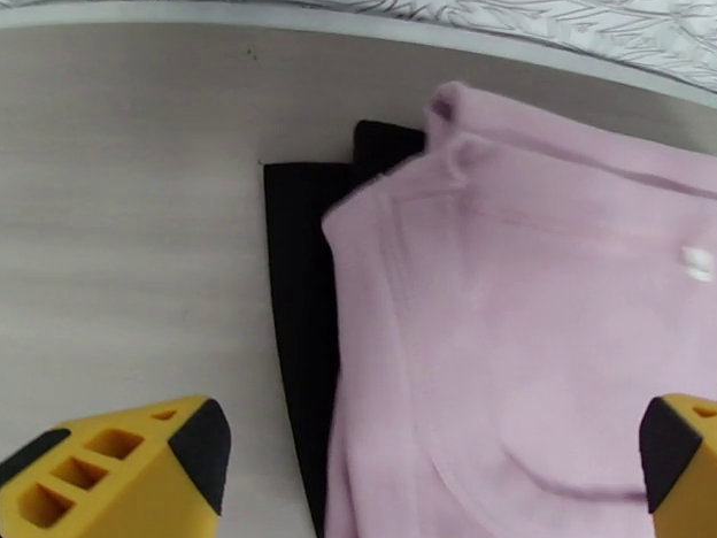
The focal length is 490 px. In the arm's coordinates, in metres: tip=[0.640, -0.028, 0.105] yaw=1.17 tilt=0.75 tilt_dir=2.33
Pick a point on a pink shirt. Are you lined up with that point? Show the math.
Pink shirt: pixel (553, 327)
Where the gripper would land if it went straight down: (349, 379)
Error right in the picture ≈ 0.067 m
Error up in the picture ≈ 0.019 m
Picture right, in the arm's axes = (cos(yaw), sin(yaw)) = (cos(1.17), sin(1.17)) = (0.390, 0.921)
Picture up, in the arm's axes = (-sin(yaw), cos(yaw)) = (-0.921, 0.390)
Move = error right × picture right + error up × picture up = 0.067 × (0.390, 0.921) + 0.019 × (-0.921, 0.390) = (0.009, 0.069) m
Target = tip + move = (0.640, -0.028) + (0.009, 0.069) = (0.649, 0.041) m
Length of the move = √(0.009² + 0.069²) = 0.070 m
Lined up (within 0.02 m)? 0.070 ≥ 0.02, so no
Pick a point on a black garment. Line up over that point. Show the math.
Black garment: pixel (295, 258)
Where the gripper would land if it went straight down: (349, 379)
Error right in the picture ≈ -0.018 m
Error up in the picture ≈ 0.043 m
Picture right, in the arm's axes = (cos(yaw), sin(yaw)) = (cos(1.17), sin(1.17)) = (0.390, 0.921)
Picture up, in the arm's axes = (-sin(yaw), cos(yaw)) = (-0.921, 0.390)
Move = error right × picture right + error up × picture up = -0.018 × (0.390, 0.921) + 0.043 × (-0.921, 0.390) = (-0.047, 0.000) m
Target = tip + move = (0.640, -0.028) + (-0.047, 0.000) = (0.593, -0.028) m
Length of the move = √((-0.047)² + 0.000²) = 0.047 m
Lined up before the move (within 0.02 m)? 0.047 ≥ 0.02, so no
